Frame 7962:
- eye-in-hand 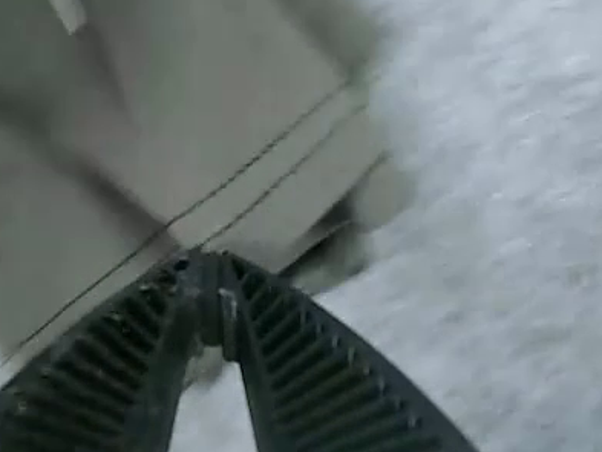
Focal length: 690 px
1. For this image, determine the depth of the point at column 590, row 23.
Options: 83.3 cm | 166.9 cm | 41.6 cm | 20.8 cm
20.8 cm
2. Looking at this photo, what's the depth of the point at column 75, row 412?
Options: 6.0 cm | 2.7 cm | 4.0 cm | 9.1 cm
9.1 cm
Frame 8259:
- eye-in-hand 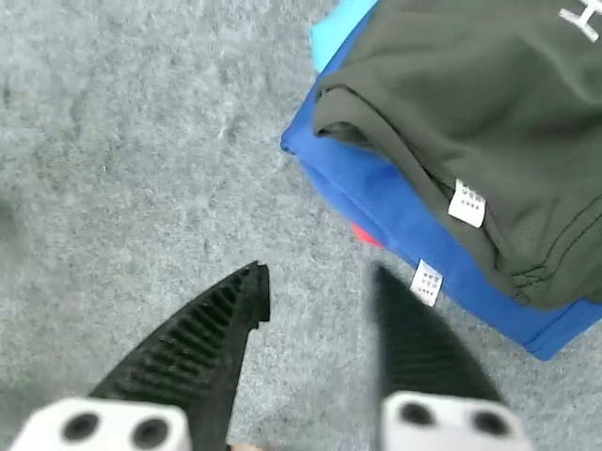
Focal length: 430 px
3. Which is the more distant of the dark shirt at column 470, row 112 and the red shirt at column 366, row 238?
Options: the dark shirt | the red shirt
the red shirt
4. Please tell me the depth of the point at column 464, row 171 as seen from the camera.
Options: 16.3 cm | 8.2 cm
16.3 cm
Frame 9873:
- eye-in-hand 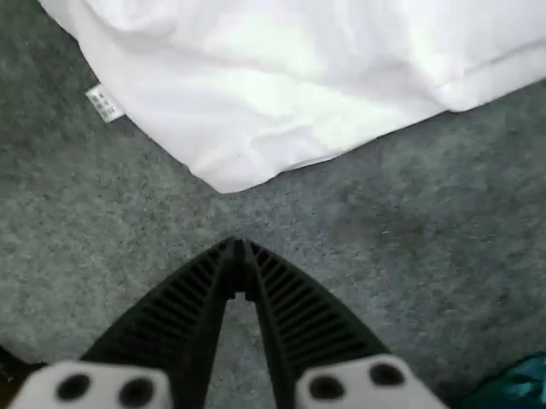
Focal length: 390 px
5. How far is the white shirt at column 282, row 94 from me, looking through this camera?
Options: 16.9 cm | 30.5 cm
16.9 cm
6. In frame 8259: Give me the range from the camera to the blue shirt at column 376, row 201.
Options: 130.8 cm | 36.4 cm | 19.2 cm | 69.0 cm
19.2 cm
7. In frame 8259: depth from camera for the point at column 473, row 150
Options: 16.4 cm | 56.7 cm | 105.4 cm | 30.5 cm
16.4 cm
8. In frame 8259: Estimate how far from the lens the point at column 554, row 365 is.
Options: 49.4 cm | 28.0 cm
28.0 cm
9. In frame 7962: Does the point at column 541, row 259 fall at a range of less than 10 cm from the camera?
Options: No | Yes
No
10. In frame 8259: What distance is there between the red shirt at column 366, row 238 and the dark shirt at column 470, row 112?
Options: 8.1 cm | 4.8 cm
8.1 cm
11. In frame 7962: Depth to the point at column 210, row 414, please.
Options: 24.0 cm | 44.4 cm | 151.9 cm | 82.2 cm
24.0 cm
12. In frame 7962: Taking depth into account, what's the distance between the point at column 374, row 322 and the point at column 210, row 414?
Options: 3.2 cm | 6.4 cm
6.4 cm
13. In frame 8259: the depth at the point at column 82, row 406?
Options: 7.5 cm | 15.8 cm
7.5 cm
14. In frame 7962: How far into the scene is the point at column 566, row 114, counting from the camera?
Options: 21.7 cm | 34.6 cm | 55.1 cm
21.7 cm
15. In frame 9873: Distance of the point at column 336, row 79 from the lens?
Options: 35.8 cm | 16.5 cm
16.5 cm
